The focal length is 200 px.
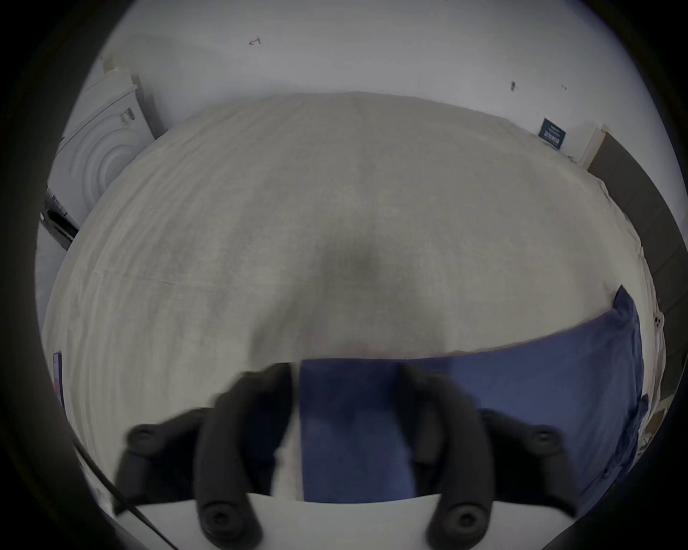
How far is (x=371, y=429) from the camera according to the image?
0.100 metres

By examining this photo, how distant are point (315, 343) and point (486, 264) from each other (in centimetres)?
15.1

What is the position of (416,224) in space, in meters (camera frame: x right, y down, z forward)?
(0.062, -0.044, 0.164)

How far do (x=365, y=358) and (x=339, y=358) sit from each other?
1.6 cm

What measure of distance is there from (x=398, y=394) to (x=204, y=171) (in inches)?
13.79

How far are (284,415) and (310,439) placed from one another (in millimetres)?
28

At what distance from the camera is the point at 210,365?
111mm

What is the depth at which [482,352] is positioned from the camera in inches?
4.43

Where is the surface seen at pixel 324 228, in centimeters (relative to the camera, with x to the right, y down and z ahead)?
(-1.6, -3.8, 16.1)

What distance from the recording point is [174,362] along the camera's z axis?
0.358ft

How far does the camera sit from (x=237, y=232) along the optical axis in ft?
0.535

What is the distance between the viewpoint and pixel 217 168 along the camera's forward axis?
0.741 feet

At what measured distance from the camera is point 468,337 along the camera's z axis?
0.390ft

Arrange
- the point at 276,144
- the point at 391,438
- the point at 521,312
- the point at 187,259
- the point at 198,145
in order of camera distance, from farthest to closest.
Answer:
the point at 198,145 > the point at 276,144 > the point at 187,259 > the point at 521,312 > the point at 391,438

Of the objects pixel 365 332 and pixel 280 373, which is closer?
pixel 280 373

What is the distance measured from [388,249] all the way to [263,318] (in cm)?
10.3

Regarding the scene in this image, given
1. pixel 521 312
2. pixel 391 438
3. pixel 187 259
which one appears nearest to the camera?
pixel 391 438

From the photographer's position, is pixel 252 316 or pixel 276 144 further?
pixel 276 144

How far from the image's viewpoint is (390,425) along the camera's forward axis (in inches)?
3.95

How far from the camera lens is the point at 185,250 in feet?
0.513

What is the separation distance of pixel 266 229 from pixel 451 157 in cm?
26.5

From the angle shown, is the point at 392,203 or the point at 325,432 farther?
the point at 392,203

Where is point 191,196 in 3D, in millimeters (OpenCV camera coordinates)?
(-196, -101, 198)
